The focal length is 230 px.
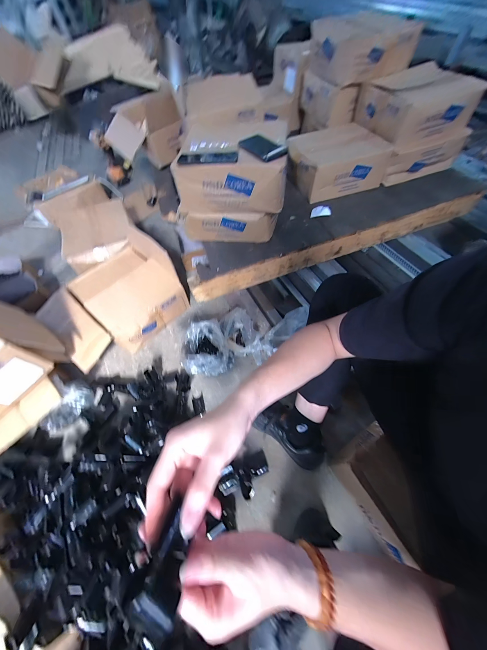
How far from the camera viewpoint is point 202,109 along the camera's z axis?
883 mm

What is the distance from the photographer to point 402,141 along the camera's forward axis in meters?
0.922

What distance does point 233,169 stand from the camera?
0.650 m

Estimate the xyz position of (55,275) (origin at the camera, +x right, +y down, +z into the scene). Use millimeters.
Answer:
(-872, -227, 1082)

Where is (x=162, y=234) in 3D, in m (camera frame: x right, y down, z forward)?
(-0.386, -0.431, 1.114)

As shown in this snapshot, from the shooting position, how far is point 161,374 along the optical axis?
72.9 cm

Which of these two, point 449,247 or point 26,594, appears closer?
point 26,594

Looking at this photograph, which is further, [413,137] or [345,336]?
[413,137]

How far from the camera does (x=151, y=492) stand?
0.213 metres

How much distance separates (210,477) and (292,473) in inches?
19.86

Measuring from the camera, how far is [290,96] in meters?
1.289

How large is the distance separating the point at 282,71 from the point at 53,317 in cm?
166.3

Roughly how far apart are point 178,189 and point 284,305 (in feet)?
1.677

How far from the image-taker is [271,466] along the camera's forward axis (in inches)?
24.57

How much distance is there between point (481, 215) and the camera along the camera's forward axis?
1132mm

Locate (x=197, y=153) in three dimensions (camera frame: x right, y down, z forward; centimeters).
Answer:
(-13.5, -50.2, 68.5)

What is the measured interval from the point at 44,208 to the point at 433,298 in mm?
1621

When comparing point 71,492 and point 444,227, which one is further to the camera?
point 444,227

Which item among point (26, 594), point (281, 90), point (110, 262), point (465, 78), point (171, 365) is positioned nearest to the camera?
point (26, 594)

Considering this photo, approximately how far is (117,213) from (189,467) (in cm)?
114.6

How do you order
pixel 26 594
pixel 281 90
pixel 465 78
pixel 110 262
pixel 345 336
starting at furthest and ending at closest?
pixel 281 90 → pixel 465 78 → pixel 110 262 → pixel 26 594 → pixel 345 336

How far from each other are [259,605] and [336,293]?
0.457m

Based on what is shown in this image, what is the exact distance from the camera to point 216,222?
0.770m
